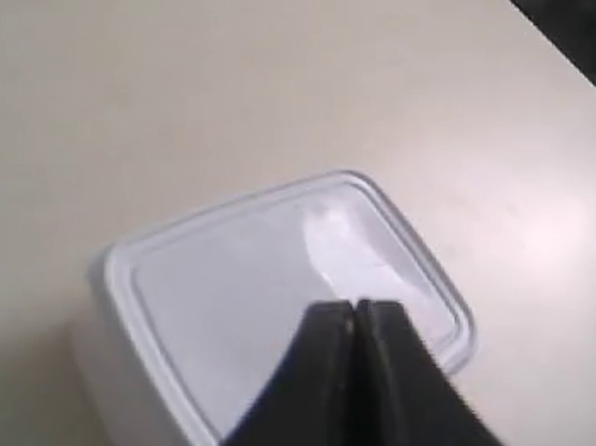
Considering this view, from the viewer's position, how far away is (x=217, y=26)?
59.8 centimetres

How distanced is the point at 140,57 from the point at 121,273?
0.747 feet

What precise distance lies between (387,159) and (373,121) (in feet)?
0.118

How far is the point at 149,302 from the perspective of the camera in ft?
1.166

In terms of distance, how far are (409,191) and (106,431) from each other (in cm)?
28.0

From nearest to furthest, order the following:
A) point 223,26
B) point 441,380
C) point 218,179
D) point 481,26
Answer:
point 441,380 < point 218,179 < point 223,26 < point 481,26

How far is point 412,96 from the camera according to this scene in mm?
663

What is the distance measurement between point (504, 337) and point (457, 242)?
0.073m

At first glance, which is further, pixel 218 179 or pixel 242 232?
pixel 218 179

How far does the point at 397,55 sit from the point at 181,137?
0.799 feet

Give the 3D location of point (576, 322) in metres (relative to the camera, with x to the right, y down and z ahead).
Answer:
(0.198, 0.070, 0.597)

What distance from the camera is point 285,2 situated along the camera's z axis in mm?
654

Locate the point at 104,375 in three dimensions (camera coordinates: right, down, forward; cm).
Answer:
(-8.5, 6.6, 38.5)

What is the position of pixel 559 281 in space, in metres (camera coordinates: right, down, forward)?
(0.192, 0.043, 0.615)

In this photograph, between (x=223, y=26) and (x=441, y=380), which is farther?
(x=223, y=26)

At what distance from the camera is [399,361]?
9.8 cm

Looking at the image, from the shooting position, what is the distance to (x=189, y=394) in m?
0.340

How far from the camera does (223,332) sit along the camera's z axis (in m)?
0.365

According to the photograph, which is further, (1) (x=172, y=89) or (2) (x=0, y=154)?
(1) (x=172, y=89)

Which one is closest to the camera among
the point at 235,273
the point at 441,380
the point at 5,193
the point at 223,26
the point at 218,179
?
the point at 441,380

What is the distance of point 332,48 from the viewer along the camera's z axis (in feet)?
2.133

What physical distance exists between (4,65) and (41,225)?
0.110 metres

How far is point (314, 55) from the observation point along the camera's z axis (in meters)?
0.632
